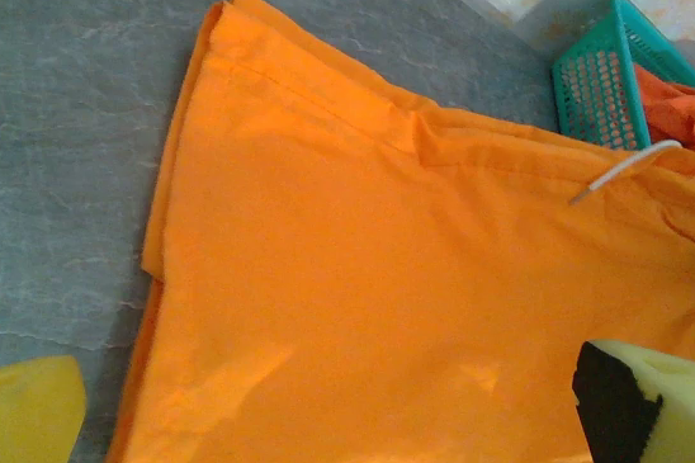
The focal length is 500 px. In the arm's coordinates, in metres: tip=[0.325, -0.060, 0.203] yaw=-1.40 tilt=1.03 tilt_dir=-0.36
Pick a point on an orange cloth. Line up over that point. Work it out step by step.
Orange cloth: pixel (381, 296)
Spot straight below the gripper: (73, 377)
Gap right in the picture ~ 0.178 m
Gap up in the picture ~ 0.050 m
Picture right, in the arm's axes = (cos(yaw), sin(yaw)) = (cos(-1.40), sin(-1.40)) = (0.170, -0.985)
Picture up, in the arm's axes = (-sin(yaw), cos(yaw)) = (0.985, 0.170)
Move = gap right * picture right + gap up * picture up = 0.178 * (0.170, -0.985) + 0.050 * (0.985, 0.170) = (0.080, -0.167) m
Goal = tip + move = (0.325, -0.060) + (0.080, -0.167) = (0.405, -0.227) m
Distance to move = sqrt(0.080**2 + (-0.167)**2) = 0.185 m
Lined up already (within 0.02 m)? 0.185 >= 0.02, so no
